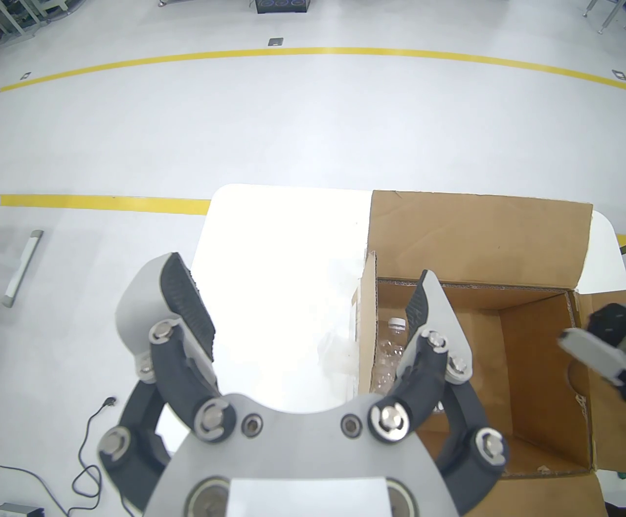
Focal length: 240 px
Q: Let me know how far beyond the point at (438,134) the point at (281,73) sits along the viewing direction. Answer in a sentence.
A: The front-to-back separation from the point at (438,134) back to the point at (281,73) is 0.27 metres.
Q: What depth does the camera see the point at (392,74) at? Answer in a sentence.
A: The distance between the lens and the point at (392,74) is 1.61 metres.
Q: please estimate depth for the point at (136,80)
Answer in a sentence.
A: From the lens, the point at (136,80) is about 1.77 metres away.
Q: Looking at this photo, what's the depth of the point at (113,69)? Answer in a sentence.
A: Relative to the camera, the point at (113,69) sits at a depth of 1.86 metres.
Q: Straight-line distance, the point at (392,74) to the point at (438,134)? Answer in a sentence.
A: The vector from the point at (392,74) to the point at (438,134) has a length of 0.62 metres.
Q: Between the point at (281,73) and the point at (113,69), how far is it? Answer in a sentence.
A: The straight-line distance between the point at (113,69) and the point at (281,73) is 1.54 metres.
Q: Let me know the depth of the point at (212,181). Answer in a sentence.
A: The point at (212,181) lies at roughly 1.38 metres from the camera.
